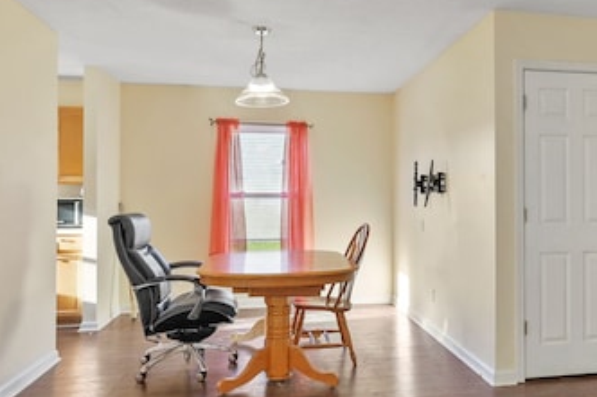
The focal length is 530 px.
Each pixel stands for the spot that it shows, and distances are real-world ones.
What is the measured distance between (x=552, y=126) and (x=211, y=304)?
258cm

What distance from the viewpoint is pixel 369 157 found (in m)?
6.07

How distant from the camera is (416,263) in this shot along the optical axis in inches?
202

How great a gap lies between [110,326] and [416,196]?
10.4 feet

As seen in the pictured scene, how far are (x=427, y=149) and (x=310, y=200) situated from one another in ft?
5.19

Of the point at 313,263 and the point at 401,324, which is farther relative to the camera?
the point at 401,324

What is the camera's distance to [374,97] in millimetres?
6108

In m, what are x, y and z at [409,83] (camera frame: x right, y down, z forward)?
(1.16, -1.19, 5.37)

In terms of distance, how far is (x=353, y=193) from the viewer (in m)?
6.05

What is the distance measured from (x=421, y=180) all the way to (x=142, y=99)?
3.11 meters

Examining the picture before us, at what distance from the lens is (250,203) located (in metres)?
5.95

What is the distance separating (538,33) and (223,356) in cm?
326

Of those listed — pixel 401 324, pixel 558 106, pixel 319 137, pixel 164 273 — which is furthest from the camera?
pixel 319 137

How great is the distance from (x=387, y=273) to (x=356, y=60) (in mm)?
2599

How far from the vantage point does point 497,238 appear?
3.30 metres

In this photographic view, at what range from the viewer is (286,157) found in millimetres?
5937

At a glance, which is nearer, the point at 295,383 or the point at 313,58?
the point at 295,383

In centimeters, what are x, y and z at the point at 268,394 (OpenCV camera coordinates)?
(-17, 122, 329)

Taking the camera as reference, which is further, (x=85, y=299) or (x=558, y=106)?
(x=85, y=299)

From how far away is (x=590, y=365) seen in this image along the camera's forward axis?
3.34 metres

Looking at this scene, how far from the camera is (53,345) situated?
412cm

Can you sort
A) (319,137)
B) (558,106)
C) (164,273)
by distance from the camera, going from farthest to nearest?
(319,137)
(164,273)
(558,106)

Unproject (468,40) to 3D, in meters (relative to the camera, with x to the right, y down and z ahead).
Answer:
(1.25, -1.16, 3.76)
